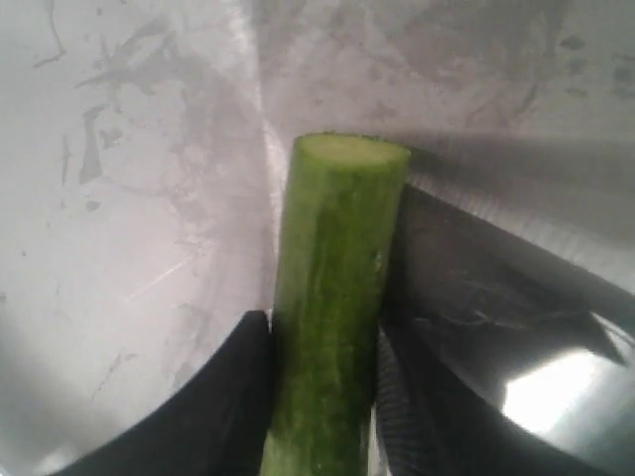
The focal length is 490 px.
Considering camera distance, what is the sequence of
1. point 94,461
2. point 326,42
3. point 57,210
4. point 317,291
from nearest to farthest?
point 94,461, point 317,291, point 326,42, point 57,210

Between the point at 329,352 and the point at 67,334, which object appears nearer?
the point at 329,352

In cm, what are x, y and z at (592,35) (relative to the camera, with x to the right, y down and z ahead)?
(5.7, -3.7, 10.2)

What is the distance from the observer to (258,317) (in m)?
0.110

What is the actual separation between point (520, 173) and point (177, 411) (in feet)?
0.278

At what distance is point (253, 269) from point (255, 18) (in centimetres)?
6.4

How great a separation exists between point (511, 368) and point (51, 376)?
0.435ft

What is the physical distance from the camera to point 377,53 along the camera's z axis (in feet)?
0.376

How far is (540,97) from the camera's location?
0.347ft

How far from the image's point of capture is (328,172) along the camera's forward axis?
9.3cm

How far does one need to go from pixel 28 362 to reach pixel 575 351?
0.503ft

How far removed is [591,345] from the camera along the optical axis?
108 millimetres

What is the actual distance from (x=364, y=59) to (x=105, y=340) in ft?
0.357

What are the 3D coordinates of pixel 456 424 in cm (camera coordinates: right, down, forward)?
(2.0, 3.0, 7.1)

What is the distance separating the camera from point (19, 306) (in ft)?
0.506

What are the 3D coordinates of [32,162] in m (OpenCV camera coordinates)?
(-0.085, -0.016, 0.149)

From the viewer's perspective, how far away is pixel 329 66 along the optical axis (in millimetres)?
118

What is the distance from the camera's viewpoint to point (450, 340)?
0.378 ft

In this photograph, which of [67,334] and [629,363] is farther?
[67,334]

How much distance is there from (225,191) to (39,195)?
6.2cm

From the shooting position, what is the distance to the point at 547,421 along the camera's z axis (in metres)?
0.113

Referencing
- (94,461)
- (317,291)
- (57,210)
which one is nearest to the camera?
(94,461)

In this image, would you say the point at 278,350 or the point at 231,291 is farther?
the point at 231,291
